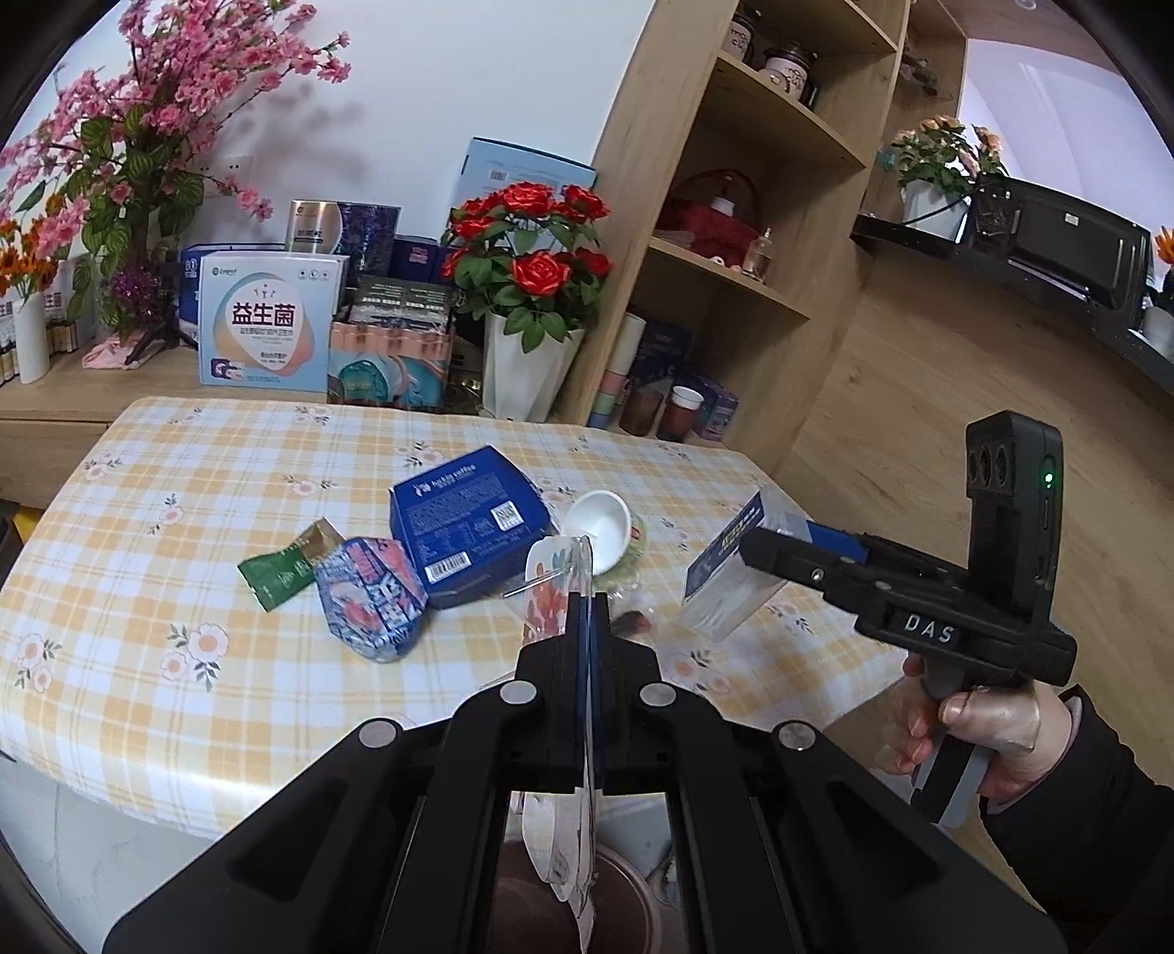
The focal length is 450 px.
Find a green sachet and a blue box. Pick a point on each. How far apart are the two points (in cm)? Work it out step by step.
Green sachet: pixel (275, 577), depth ≈ 32.1 cm
Blue box: pixel (467, 521), depth ≈ 40.4 cm
Gap in the image plane ≈ 16.8 cm
Depth gap = 40.4 - 32.1 = 8.3 cm
Total distance = sqrt(gap in the image plane^2 + depth gap^2) = sqrt(16.8^2 + 8.3^2) = 18.7 cm
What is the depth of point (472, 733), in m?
0.067
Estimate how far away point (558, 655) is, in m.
0.096
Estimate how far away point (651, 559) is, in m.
0.542
